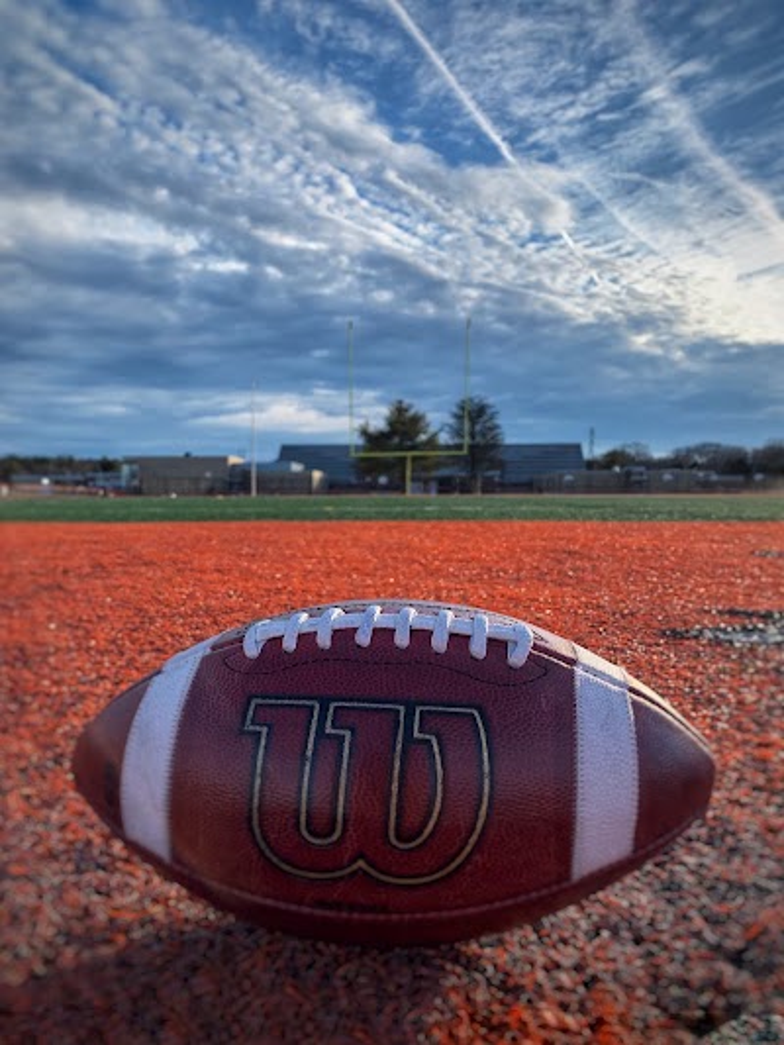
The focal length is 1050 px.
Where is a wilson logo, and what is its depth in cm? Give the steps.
Position in the image: (367, 787)
Edge pixels: (253, 777), (489, 796)
Apparent size = √((489 - 253)² + (796 - 777)²) = 237 px
True size ≈ 9.5 cm
Depth = focal length · true size / apparent size = 1050 · 9.5 / 237 = 42.1 cm
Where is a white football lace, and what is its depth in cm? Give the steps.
Position in the image: (396, 626)
Edge pixels: (249, 626), (532, 634)
Apparent size = √((532 - 249)² + (634 - 626)²) = 283 px
True size ≈ 12.4 cm
Depth = focal length · true size / apparent size = 1050 · 12.4 / 283 = 46.0 cm
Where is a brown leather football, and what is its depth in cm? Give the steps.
Position in the image: (392, 771)
Edge pixels: (75, 765), (710, 777)
Apparent size = √((710 - 75)² + (777 - 765)²) = 635 px
True size ≈ 26.4 cm
Depth = focal length · true size / apparent size = 1050 · 26.4 / 635 = 43.7 cm
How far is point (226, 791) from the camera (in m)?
0.44
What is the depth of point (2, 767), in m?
0.55
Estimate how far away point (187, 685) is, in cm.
47.0
